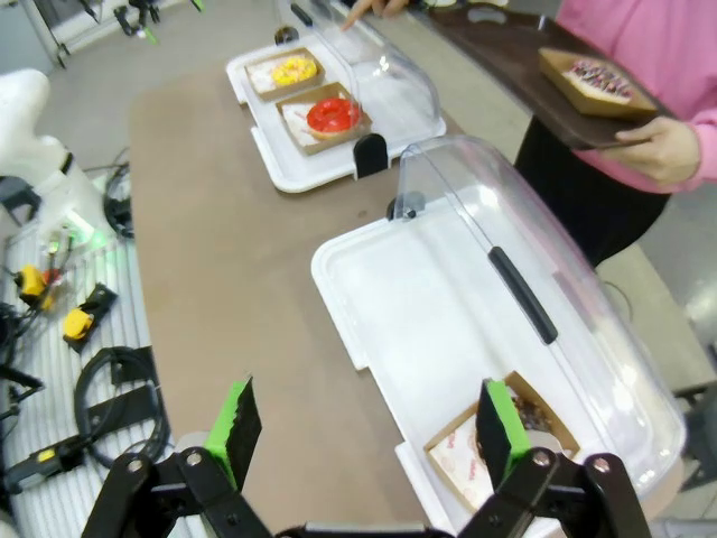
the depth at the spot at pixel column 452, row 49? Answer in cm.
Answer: 227.5 cm
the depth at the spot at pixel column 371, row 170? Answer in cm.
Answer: 62.8 cm
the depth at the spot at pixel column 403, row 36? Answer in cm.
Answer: 237.8 cm
